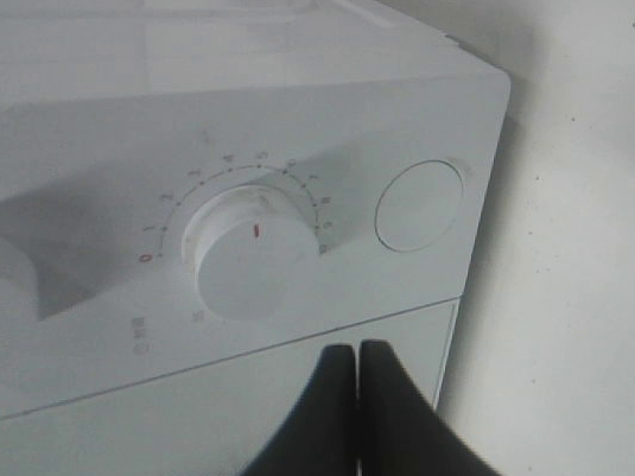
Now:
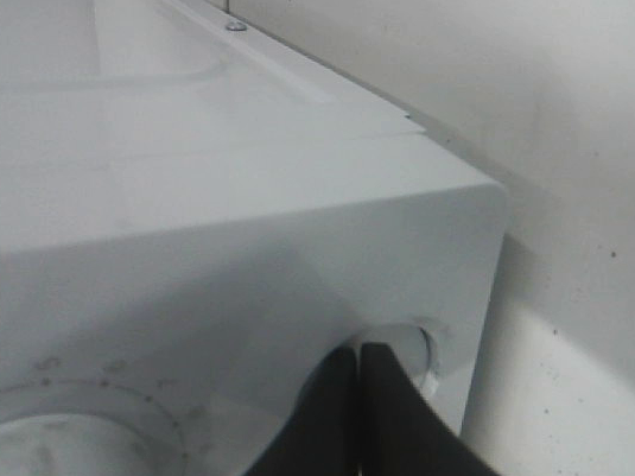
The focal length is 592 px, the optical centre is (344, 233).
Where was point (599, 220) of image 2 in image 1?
[566, 99]
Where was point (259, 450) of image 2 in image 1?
[356, 231]
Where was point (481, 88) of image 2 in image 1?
[495, 19]
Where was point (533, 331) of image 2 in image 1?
[523, 180]
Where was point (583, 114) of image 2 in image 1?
[558, 32]
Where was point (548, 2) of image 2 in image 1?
out of view
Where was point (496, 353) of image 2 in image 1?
[498, 200]
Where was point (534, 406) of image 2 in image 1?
[522, 230]
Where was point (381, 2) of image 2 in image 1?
out of view
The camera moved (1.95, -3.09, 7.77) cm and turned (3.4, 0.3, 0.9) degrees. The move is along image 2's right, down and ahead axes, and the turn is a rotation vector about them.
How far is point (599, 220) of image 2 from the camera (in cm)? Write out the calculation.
Match in image 1: (566, 99)
Lens distortion: small
Without the rotation = (566, 99) rotated by (-3.4, -0.3, -0.9) degrees = (558, 132)
Parallax in y = 132 - 220 = -88 px
Pixels from centre = 132 - 233 = -101 px
Depth = (focal length * move down - pixels from centre * move ahead) / parallax = (592 * (-3.09) - (-101) * 7.77) / (-88) = (-1829.28 - (-784.77)) / (-88) = -1044.51 / (-88) = 11.9 cm
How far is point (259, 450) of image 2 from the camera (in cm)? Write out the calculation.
Match in image 1: (356, 231)
Lens distortion: small
Without the rotation = (356, 231) rotated by (-3.4, -0.3, -0.9) degrees = (353, 266)
Parallax in y = 266 - 450 = -184 px
Pixels from centre = 266 - 233 = 33 px
Depth = (focal length * move down - pixels from centre * move ahead) / parallax = (592 * (-3.09) - 33 * 7.77) / (-184) = (-1829.28 - 256.41) / (-184) = -2085.69 / (-184) = 11.3 cm
